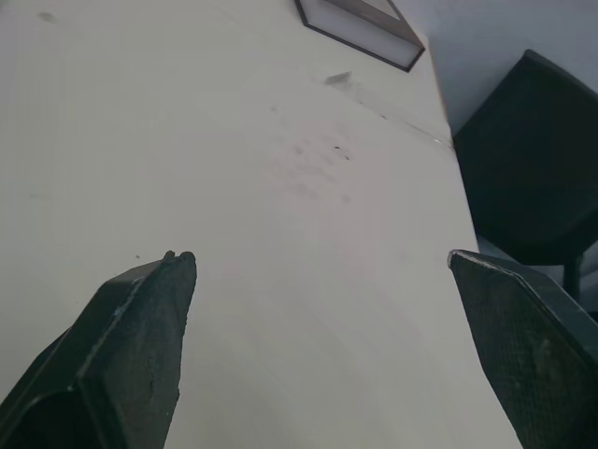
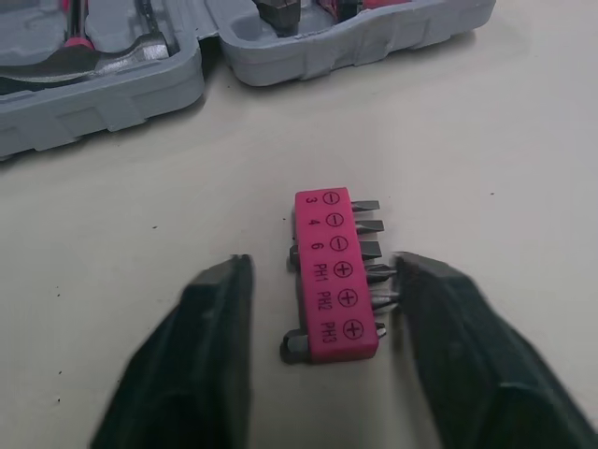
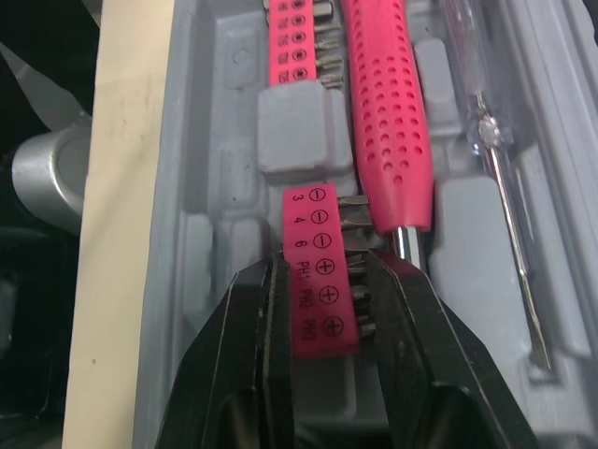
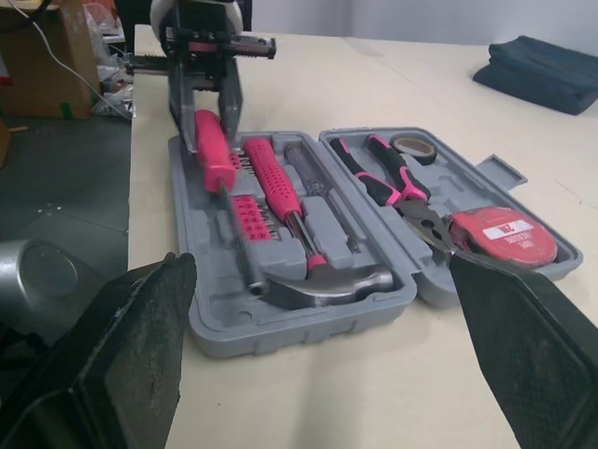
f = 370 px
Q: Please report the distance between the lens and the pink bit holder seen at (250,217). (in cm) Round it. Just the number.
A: 24
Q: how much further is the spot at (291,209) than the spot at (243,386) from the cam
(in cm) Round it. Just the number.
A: 8
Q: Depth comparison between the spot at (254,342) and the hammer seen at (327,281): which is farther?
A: hammer seen at (327,281)
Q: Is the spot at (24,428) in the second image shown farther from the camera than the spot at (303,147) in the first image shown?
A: No
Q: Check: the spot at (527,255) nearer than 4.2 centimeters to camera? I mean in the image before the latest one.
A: No
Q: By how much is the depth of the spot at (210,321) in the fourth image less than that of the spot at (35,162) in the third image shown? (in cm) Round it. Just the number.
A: 8
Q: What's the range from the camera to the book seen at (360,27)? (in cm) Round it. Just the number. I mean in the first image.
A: 46
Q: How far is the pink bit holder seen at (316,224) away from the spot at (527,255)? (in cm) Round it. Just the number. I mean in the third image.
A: 6
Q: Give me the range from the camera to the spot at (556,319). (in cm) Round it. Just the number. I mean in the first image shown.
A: 6
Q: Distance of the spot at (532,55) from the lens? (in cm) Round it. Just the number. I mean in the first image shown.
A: 73
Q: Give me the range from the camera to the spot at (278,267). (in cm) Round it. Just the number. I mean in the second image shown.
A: 10
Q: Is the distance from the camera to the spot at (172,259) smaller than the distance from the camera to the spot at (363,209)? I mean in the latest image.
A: Yes
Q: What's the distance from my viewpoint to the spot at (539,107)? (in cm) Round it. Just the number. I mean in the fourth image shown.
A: 55
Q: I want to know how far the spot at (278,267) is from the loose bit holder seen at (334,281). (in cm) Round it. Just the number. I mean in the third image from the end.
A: 2
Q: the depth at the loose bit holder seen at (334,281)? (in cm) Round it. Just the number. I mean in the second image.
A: 9
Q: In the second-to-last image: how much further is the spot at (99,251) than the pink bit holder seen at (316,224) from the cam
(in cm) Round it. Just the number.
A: 4
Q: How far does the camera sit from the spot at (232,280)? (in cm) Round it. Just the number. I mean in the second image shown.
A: 9
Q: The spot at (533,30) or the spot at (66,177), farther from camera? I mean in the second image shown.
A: spot at (533,30)
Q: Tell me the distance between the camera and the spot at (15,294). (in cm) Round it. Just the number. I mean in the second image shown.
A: 11
